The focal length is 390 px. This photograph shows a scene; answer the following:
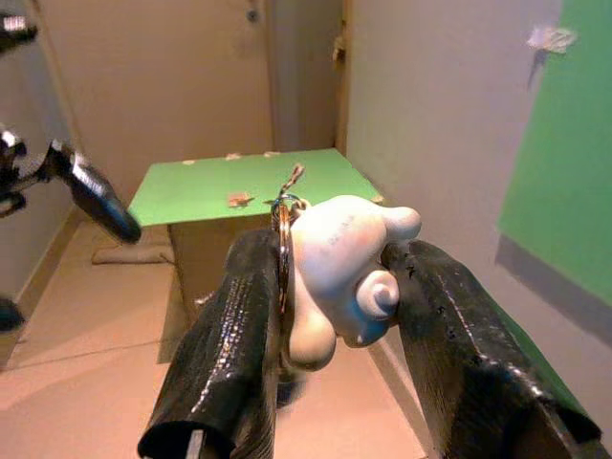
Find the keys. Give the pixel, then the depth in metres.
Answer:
(336,272), 0.089 metres

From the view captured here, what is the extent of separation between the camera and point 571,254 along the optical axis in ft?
1.447

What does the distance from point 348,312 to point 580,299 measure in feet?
1.558

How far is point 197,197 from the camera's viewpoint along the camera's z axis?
36.33 inches

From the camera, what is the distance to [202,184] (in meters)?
0.995

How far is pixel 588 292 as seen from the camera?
1.400ft

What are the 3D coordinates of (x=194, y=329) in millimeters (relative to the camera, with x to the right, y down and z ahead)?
(-19, 18, 66)

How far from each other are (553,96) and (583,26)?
0.071 m

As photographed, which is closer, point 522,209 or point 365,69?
point 522,209

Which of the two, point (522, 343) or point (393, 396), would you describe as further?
point (393, 396)

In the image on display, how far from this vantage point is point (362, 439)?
34.56 inches

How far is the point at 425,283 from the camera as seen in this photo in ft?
0.255

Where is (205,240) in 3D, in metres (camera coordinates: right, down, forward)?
(-0.244, 0.036, 0.934)

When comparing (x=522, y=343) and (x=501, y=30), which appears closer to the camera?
(x=522, y=343)

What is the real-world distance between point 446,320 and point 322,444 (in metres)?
0.934

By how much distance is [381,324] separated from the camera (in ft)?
0.309

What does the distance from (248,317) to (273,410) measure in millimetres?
22

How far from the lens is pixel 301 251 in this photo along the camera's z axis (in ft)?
0.301
